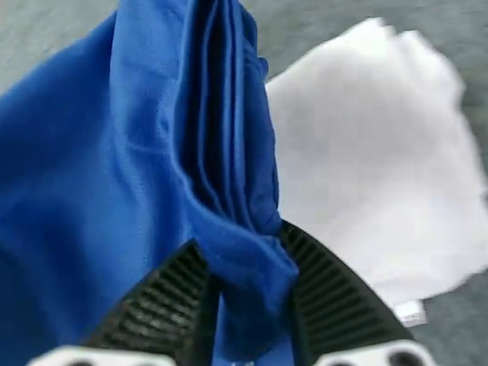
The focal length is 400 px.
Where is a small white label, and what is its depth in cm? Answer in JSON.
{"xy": [408, 312], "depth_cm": 21.7}
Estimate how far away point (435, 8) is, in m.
0.256
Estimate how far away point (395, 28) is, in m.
0.258
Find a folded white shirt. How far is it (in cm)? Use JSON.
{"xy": [375, 173], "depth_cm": 22.4}
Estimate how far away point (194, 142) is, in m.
0.108
